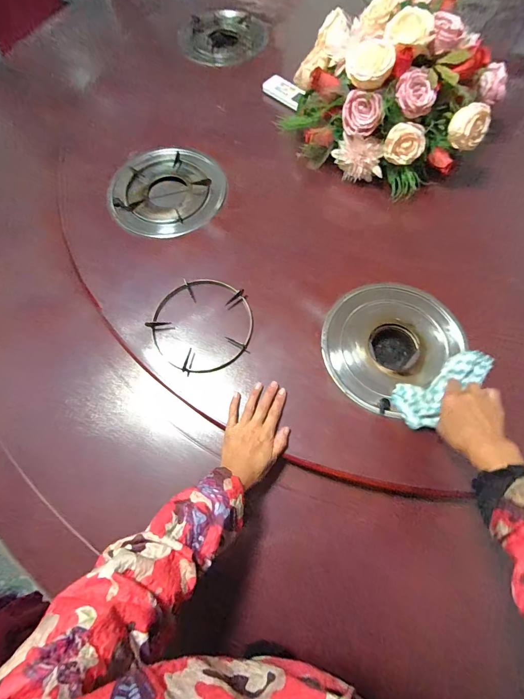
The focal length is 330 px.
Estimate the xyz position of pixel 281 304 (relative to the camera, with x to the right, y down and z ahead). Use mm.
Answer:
(38, -88, 640)

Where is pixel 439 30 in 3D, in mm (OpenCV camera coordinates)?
(317, -572, 588)

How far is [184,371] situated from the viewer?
592 mm

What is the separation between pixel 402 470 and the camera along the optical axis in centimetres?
53.8

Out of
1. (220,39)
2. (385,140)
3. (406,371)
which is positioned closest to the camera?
(406,371)

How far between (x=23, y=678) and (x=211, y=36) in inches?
51.97

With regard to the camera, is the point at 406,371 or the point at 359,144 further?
the point at 359,144

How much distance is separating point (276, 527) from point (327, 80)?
83.0 centimetres

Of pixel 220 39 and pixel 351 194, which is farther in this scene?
pixel 220 39

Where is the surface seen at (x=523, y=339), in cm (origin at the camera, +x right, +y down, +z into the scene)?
(53.0, -2.0, 66.5)

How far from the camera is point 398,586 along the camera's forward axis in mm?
501

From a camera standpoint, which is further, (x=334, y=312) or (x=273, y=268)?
(x=273, y=268)

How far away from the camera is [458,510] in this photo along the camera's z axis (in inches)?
19.70

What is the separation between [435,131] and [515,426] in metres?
0.612

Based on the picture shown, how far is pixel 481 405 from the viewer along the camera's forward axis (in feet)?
1.517

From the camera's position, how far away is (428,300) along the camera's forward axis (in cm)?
61.7

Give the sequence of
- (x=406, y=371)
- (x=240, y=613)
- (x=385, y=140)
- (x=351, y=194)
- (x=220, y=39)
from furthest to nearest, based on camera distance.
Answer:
(x=220, y=39) → (x=351, y=194) → (x=385, y=140) → (x=406, y=371) → (x=240, y=613)

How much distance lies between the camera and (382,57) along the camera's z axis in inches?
22.78

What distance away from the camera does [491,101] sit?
68.1cm

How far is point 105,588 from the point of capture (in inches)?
13.17

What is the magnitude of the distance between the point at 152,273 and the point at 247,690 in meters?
0.620

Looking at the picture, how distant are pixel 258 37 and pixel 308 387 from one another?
3.311ft

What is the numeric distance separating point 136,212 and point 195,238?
0.148m
